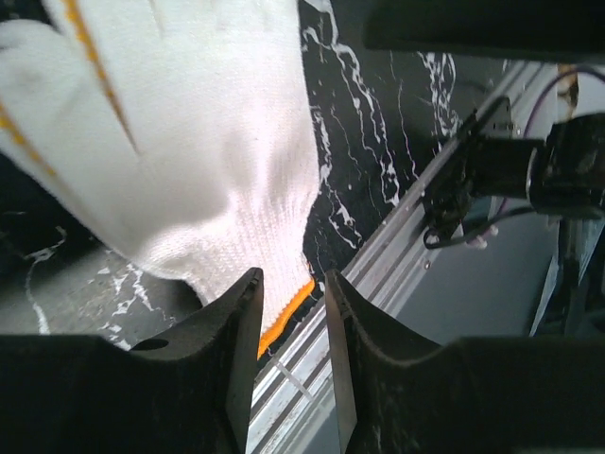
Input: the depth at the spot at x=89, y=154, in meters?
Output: around 0.143 meters
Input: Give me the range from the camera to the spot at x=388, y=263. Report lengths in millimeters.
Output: around 333 millimeters
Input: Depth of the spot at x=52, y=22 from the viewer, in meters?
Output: around 0.137 meters
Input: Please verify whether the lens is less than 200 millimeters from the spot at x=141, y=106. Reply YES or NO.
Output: YES
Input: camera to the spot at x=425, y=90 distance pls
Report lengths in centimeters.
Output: around 32.4 centimeters
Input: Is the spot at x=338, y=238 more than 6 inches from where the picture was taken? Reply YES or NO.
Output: YES
